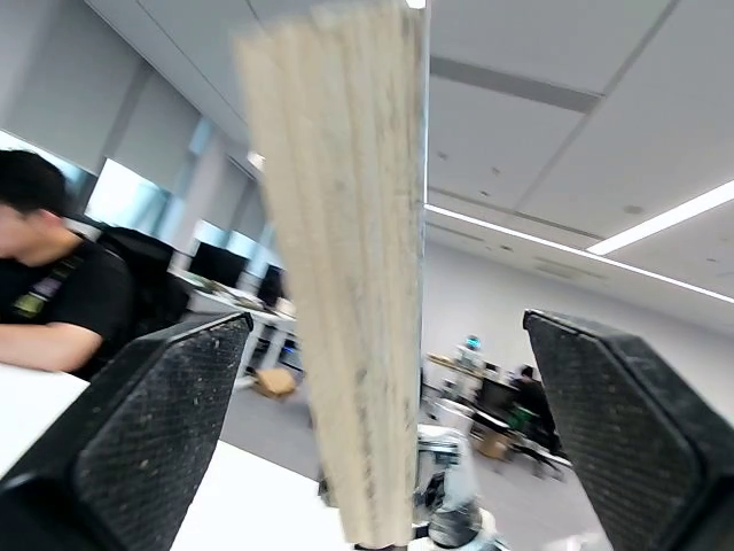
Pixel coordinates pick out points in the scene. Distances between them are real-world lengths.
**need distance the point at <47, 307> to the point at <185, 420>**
Estimated: 44.8 in.

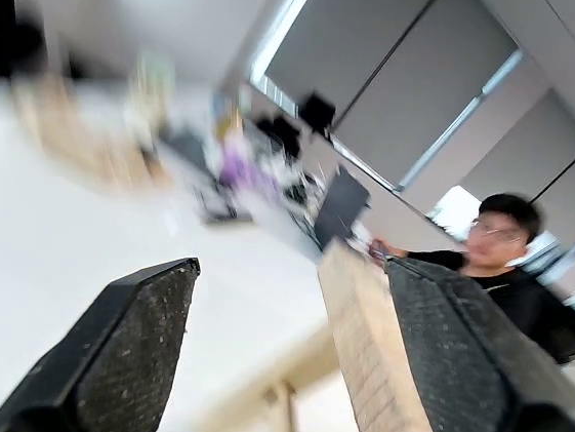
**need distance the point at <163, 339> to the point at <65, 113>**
Estimated: 23.9 in.

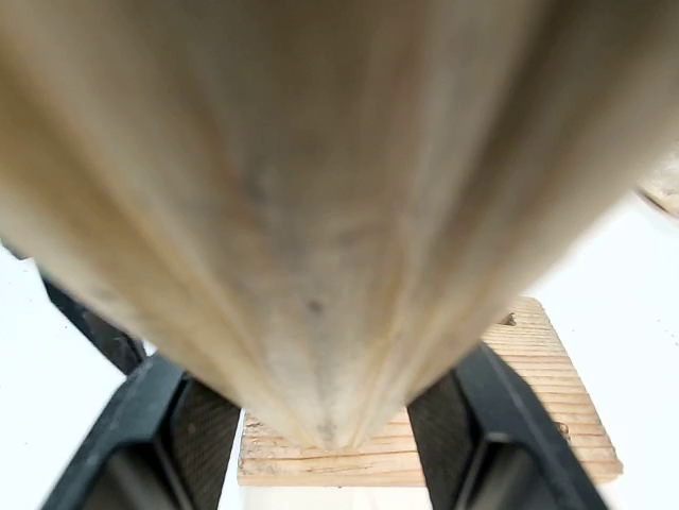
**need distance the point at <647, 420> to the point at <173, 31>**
Estimated: 13.5 in.

